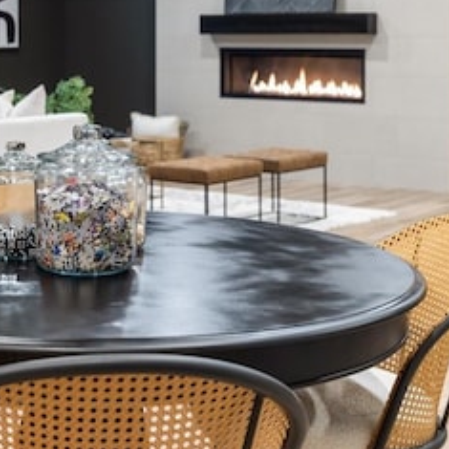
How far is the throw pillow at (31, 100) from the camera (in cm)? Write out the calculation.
Opposite edges: (10, 113), (46, 113)
True size ≈ 22.2 cm
Apparent size = 46 − 10 = 36 px
Focal length ≈ 1150 px
Distance = focal length × true size / apparent size = 1150 × 22.2 / 36 = 709.2 cm
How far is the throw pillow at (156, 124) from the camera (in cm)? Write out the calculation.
Opposite edges: (130, 125), (181, 129)
True size ≈ 40.1 cm
Apparent size = √((181 − 130)² + (129 − 125)²) = 51 px
Distance = focal length × true size / apparent size = 1150 × 40.1 / 51 = 904.2 cm
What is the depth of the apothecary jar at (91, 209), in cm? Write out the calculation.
Opposite edges: (91, 123), (91, 277)
True size ≈ 25.0 cm
Apparent size = 277 − 123 = 154 px
Distance = focal length × true size / apparent size = 1150 × 25.0 / 154 = 186.7 cm
